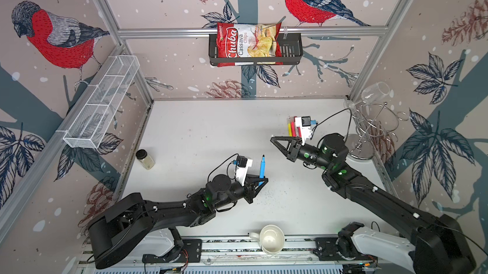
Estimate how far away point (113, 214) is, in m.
0.454
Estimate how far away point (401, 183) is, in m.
0.901
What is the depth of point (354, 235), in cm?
63.4
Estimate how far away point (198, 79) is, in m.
1.185
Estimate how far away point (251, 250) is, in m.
0.759
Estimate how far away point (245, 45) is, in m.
0.898
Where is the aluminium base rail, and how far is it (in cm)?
(227, 259), 73.6 cm
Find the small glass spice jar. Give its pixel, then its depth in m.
(143, 156), 0.881 m
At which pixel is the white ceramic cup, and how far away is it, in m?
(271, 237), 0.768 m
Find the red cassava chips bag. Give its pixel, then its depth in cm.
(237, 44), 89.9 cm
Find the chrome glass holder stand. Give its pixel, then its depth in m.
(377, 123), 1.032 m
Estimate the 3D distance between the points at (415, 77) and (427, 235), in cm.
61.4
